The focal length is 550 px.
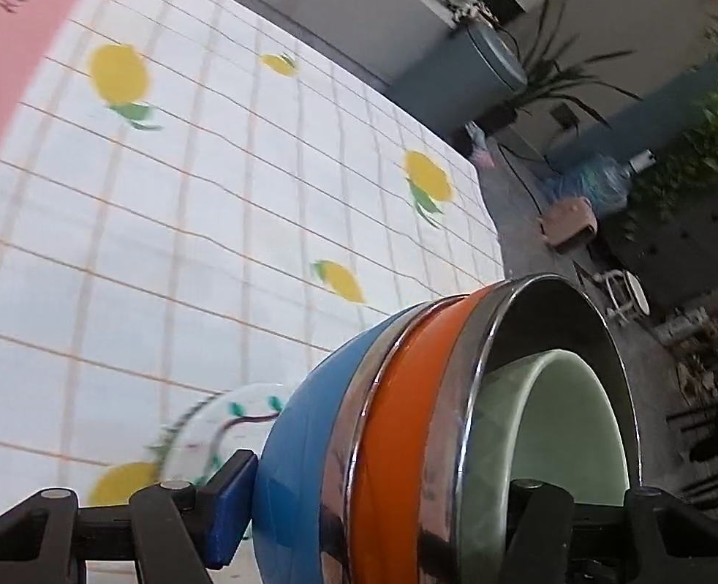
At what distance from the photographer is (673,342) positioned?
3.392 meters

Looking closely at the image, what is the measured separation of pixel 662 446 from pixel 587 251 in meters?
1.085

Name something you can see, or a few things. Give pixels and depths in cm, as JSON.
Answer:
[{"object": "room floor", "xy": [543, 253], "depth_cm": 208.3}]

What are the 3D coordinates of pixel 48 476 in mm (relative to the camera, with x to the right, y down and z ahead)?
(-129, 74, 190)

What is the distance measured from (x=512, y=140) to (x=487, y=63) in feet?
3.177

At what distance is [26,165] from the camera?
244 millimetres

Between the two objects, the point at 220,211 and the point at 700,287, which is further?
the point at 700,287

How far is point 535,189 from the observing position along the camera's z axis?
7.918 feet

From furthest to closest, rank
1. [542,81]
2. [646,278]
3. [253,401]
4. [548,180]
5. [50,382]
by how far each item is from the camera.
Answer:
[646,278], [548,180], [542,81], [253,401], [50,382]

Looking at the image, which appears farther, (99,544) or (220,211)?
(220,211)

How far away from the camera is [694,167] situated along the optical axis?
7.364ft

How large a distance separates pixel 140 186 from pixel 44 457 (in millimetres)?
166

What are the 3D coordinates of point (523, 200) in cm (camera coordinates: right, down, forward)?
(68.6, -39.1, 219.9)

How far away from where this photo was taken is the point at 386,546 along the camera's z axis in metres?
0.091

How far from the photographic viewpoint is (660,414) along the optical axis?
2569 millimetres

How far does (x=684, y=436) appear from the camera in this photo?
281.4cm

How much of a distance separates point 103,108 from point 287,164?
15.3cm

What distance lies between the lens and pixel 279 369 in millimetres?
312
